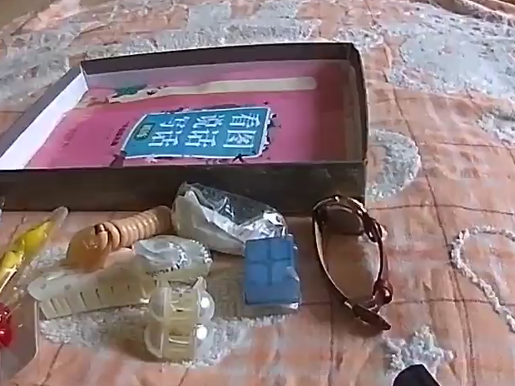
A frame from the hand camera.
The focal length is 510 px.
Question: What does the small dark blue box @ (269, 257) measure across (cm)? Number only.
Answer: 3.0

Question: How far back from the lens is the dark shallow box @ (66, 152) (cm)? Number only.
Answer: 45.5

